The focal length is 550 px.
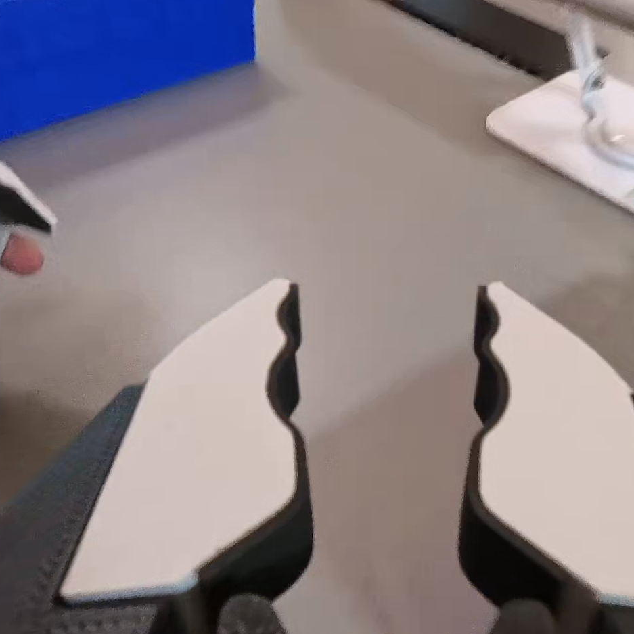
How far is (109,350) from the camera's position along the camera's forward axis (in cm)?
33.7

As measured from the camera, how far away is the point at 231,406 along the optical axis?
0.092 m

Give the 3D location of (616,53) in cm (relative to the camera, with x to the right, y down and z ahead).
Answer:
(33.2, -28.7, 55.4)

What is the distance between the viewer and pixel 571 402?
0.086 m

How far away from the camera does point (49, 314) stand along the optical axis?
358 mm

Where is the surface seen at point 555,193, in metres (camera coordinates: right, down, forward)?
(0.192, -0.096, 0.406)

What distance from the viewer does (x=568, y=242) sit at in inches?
14.57

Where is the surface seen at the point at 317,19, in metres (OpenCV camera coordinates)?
(0.010, -0.335, 0.623)

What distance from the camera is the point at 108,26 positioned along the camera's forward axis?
462 mm

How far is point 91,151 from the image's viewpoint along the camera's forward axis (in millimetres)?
469

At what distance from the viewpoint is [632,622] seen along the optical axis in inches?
2.21

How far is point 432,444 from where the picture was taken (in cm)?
28.0
